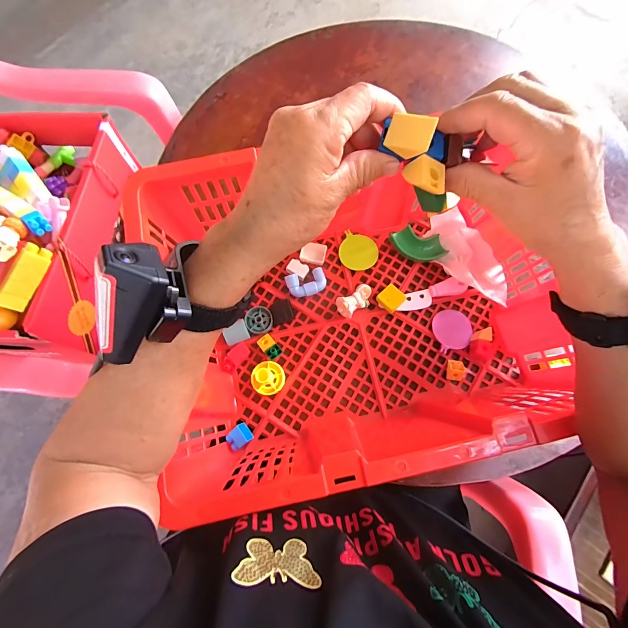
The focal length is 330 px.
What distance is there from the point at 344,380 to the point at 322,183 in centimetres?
30.9

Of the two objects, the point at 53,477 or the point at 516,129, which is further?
the point at 53,477

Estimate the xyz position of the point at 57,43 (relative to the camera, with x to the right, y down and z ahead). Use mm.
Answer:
(-1009, -1061, 1285)

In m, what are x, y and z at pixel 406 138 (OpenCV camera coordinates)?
(0.055, -0.105, 0.196)

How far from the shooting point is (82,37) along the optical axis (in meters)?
1.26

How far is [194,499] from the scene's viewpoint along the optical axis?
0.899ft

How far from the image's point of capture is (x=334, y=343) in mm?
459

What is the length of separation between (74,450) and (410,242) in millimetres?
461

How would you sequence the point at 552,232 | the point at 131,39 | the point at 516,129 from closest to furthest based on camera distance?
the point at 516,129, the point at 552,232, the point at 131,39

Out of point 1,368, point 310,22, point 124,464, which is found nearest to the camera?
point 124,464

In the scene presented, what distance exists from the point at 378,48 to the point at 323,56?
4.17 inches

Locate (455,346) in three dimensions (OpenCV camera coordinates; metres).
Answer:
(0.196, 0.045, 0.453)

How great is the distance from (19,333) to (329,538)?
42.6cm

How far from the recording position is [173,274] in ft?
0.66

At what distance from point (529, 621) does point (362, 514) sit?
0.430ft

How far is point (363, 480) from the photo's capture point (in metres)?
0.27

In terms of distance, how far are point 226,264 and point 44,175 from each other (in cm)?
57.3

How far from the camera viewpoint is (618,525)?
0.24 metres

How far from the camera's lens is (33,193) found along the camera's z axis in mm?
477

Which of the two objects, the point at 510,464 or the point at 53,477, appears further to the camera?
the point at 510,464

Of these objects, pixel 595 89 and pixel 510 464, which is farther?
pixel 595 89

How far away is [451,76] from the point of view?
0.60 metres

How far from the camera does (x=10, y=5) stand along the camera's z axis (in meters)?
1.31
